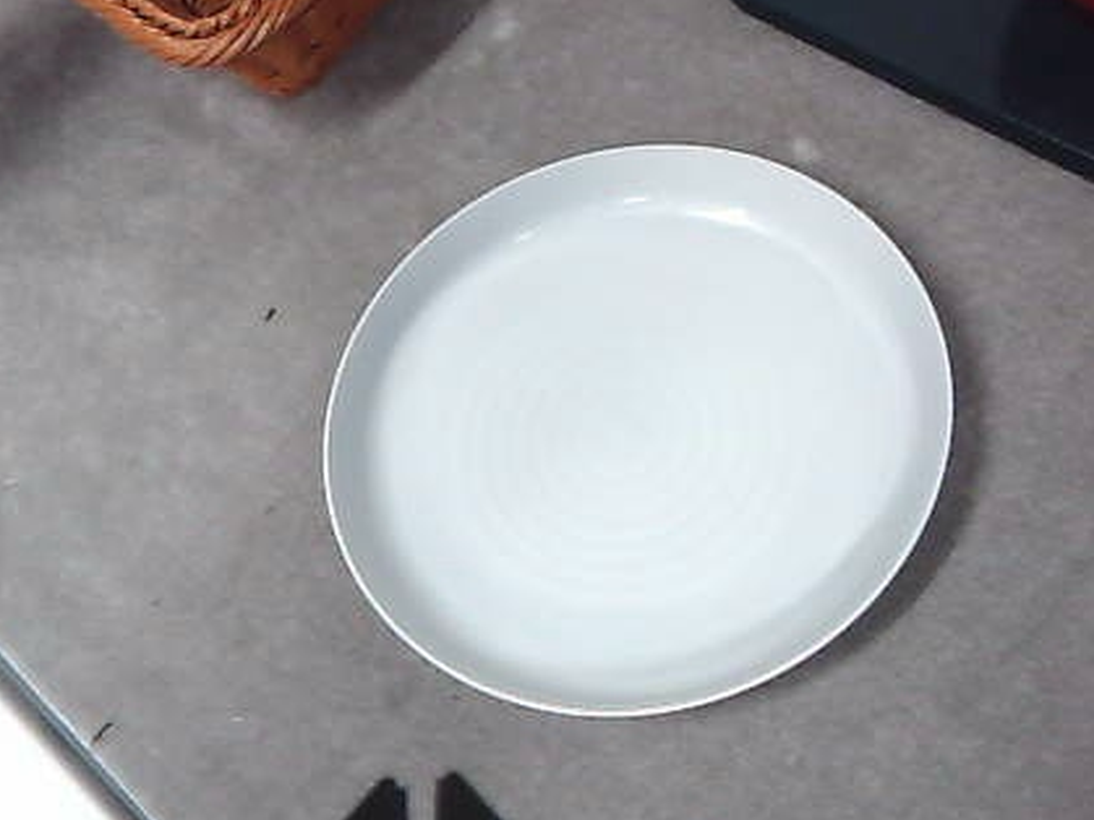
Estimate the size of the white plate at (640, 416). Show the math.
True size ≈ 18.4 cm
Opposite edges: (327, 430), (949, 430)
Size in the image = 949 - 327 = 622 px
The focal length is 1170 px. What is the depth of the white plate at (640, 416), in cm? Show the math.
Distance = focal length × true size / size in the image = 1170 × 18.4 / 622 = 34.6 cm
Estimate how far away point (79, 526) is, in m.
0.422
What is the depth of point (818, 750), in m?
0.319
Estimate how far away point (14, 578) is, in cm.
42.4
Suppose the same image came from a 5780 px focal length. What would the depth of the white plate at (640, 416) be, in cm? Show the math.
Distance = focal length × true size / size in the image = 5780 × 18.4 / 622 = 171.0 cm
